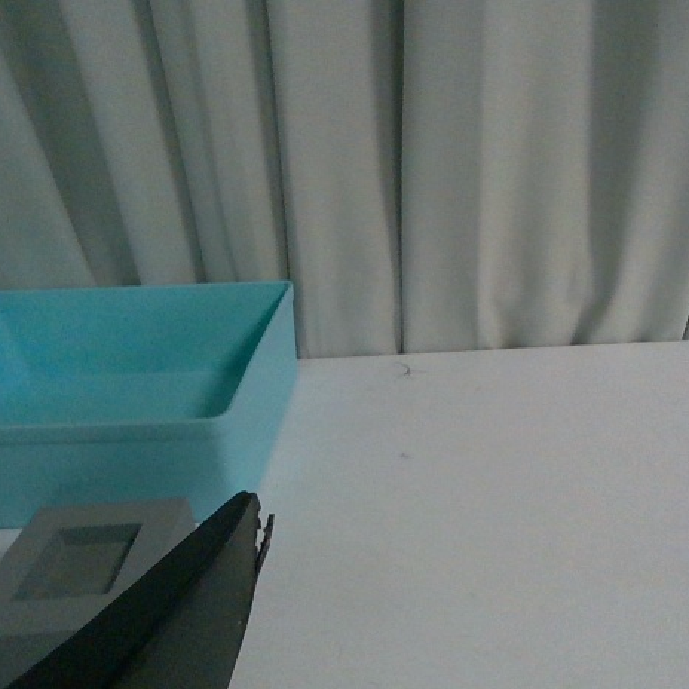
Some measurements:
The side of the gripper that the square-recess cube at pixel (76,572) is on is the left.
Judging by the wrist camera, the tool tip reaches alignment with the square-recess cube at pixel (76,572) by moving down.
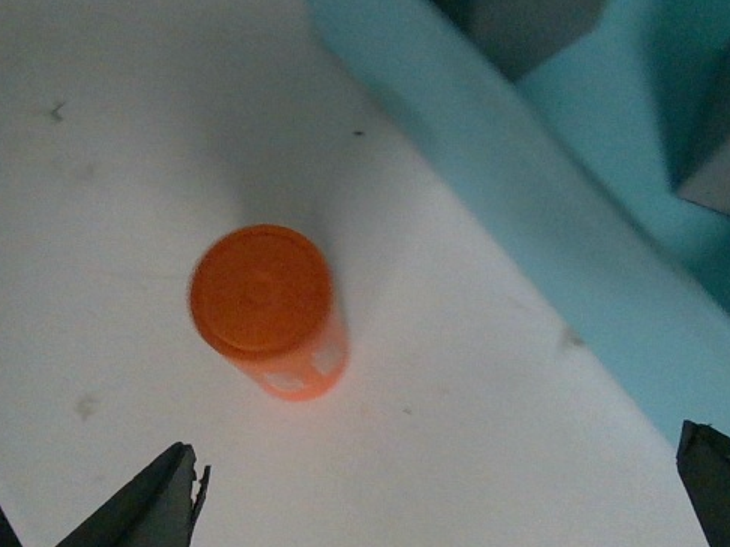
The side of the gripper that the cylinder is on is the left.
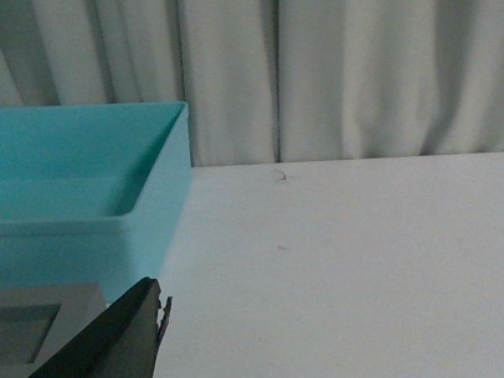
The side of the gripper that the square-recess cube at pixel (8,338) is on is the left.
